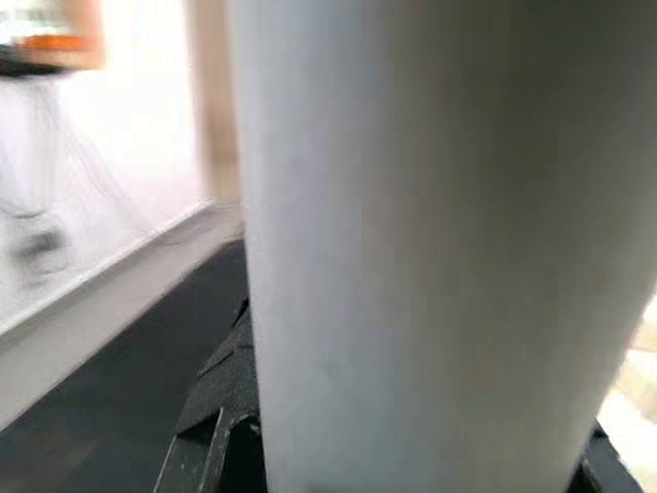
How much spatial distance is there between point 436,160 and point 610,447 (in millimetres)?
57

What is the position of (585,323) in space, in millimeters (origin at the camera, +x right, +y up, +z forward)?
(30, -10, 49)

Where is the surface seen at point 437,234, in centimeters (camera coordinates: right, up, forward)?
(1.1, 0.1, 4.3)

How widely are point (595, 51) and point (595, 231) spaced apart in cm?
1.8

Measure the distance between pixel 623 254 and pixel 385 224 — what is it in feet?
0.090

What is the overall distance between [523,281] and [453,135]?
18 millimetres

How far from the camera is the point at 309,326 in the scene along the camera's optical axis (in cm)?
5.1

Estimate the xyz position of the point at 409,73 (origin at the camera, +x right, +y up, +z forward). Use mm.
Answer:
(7, 15, 38)

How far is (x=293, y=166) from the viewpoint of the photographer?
45mm

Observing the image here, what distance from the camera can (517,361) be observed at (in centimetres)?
4.9

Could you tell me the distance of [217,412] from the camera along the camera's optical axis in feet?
0.206

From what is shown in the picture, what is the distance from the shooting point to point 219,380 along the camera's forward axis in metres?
0.070

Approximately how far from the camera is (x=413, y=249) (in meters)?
0.044

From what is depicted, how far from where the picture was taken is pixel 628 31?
37 mm

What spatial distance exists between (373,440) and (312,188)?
0.112ft

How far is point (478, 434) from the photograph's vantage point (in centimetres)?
5.3

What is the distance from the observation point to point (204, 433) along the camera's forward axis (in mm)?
62
